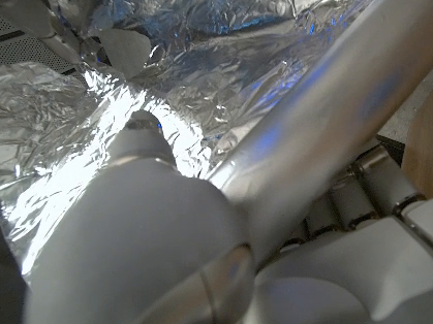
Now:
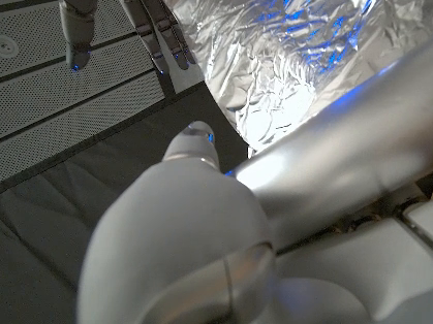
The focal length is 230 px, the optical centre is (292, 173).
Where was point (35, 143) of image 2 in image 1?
out of view
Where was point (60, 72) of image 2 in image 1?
out of view
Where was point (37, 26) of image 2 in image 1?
out of view
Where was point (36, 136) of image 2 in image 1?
out of view
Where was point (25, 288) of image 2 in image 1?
out of view
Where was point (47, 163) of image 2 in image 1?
out of view
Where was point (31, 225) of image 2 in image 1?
out of view
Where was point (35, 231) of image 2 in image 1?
out of view
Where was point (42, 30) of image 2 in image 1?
out of view
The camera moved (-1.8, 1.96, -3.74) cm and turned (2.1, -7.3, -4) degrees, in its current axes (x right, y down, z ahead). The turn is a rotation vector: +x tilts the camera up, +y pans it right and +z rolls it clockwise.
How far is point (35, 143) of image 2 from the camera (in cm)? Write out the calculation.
Same point in image 1: out of view, so can't triangulate
Depth ~ 100.4 cm
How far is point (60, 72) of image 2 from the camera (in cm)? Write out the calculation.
Same point in image 1: out of view, so can't triangulate
Depth ~ 103.1 cm
